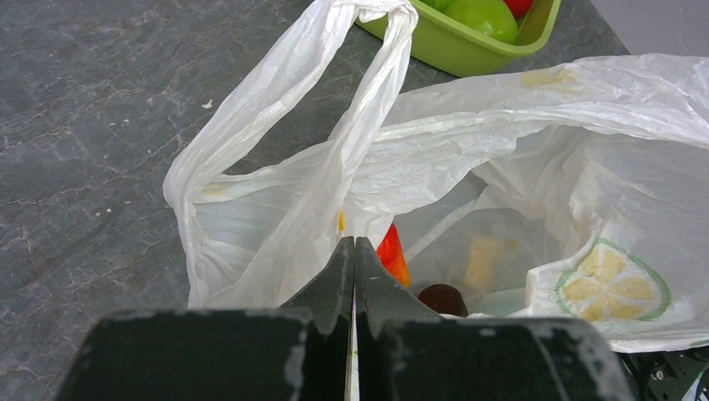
**Question:** Tell me which of the point at (569, 17) and the point at (231, 114) sits nearer to the lens.
**Answer:** In the depth comparison of the point at (569, 17) and the point at (231, 114), the closer one is the point at (231, 114).

**Question:** Tell me which of the point at (73, 279) and the point at (255, 268) sits nearer to the lens.
**Answer:** In the depth comparison of the point at (73, 279) and the point at (255, 268), the closer one is the point at (255, 268).

**Question:** Tell me which of the point at (39, 175) and the point at (603, 300) sits nearer to the lens.
**Answer:** In the depth comparison of the point at (39, 175) and the point at (603, 300), the closer one is the point at (603, 300).

**Question:** I'd like the distance from the camera to the point at (228, 74). (Unit: centimetres)
**Answer:** The camera is separated from the point at (228, 74) by 33.7cm.

**Question:** How far does the point at (569, 17) sit from the point at (228, 74) (centimetres)?
**Answer:** Taking depth into account, the point at (228, 74) and the point at (569, 17) are 50.0cm apart.

